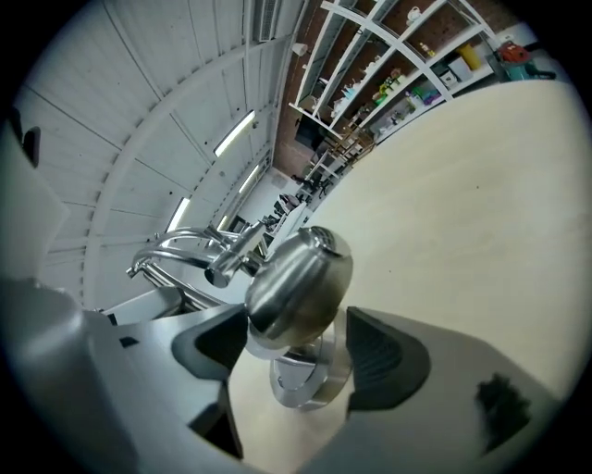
- how far the surface at (x=399, y=255) from the surface at (x=332, y=180)
Report lengths in centimeters. Digits only.
= 460.3
- If you stretched a string from the surface at (x=369, y=298) straight to the surface at (x=322, y=223), how long would it be in centimeters? Digits only.
= 33.6
- distance from camera to the surface at (x=322, y=223) in centimeters? Digits only.
= 45.8
- I'm wondering how far the surface at (x=258, y=215) is from the surface at (x=385, y=293). Report lengths in centimeters. Digits only.
= 507.0
- Which one is more in the foreground, the surface at (x=258, y=215) or the surface at (x=369, y=298)?
= surface at (x=369, y=298)
- Find the depth of the surface at (x=399, y=255). Report lengths in centimeters. Digits only.
= 13.8
